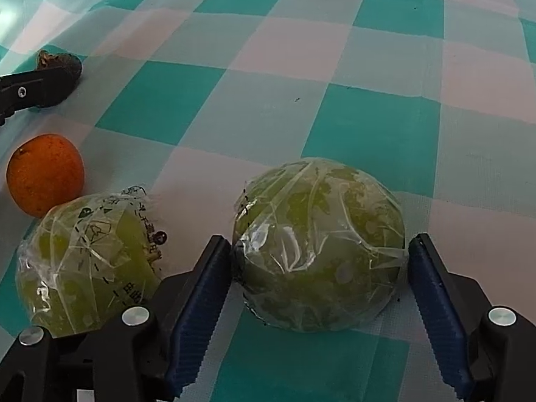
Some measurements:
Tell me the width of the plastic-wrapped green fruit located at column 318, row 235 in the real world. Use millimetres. 49 millimetres
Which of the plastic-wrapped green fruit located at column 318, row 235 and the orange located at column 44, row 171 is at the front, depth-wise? the plastic-wrapped green fruit
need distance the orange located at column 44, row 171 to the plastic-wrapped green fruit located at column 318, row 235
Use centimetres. 11.6 centimetres
